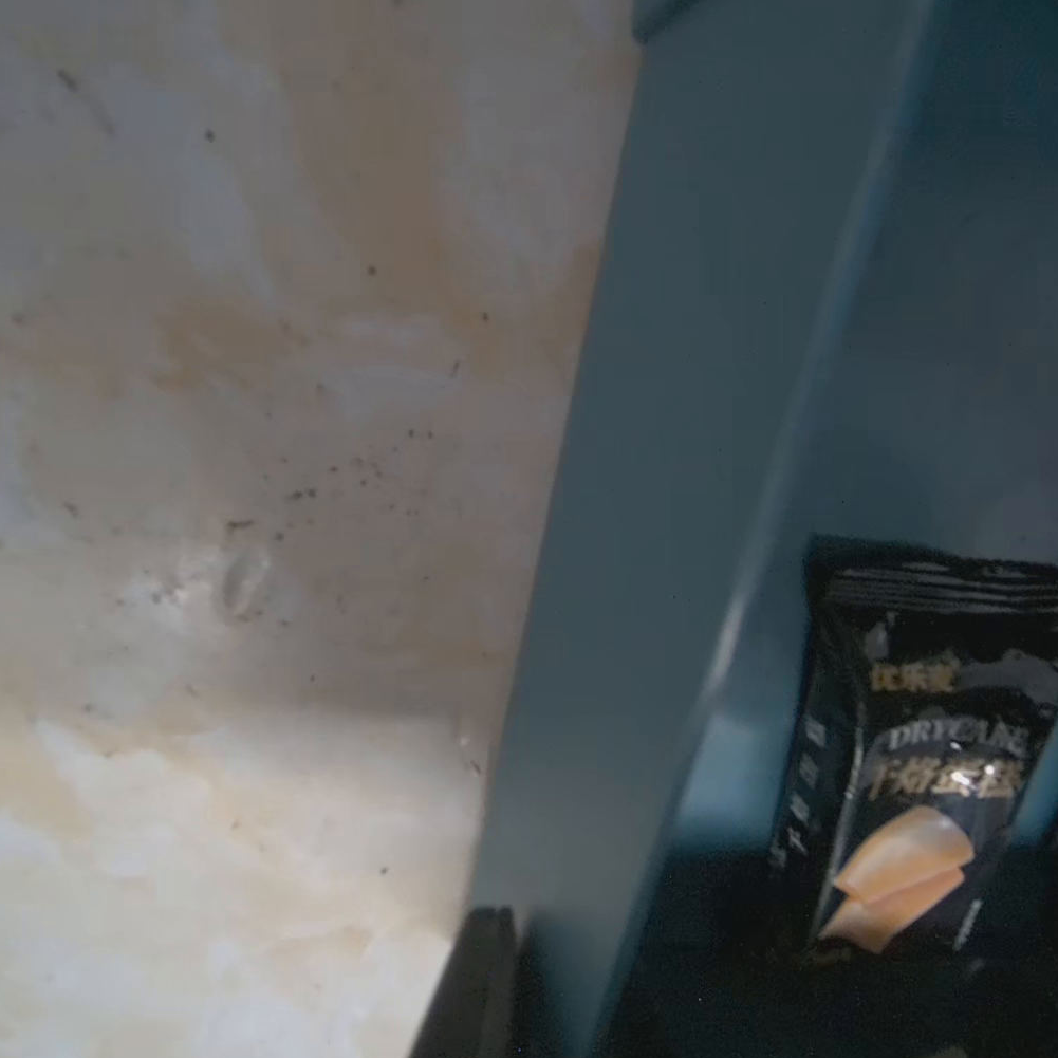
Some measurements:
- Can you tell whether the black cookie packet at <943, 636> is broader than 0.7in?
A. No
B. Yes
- B. Yes
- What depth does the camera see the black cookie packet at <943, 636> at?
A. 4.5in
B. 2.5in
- A. 4.5in
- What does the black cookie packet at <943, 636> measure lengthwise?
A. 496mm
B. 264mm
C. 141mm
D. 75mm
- D. 75mm
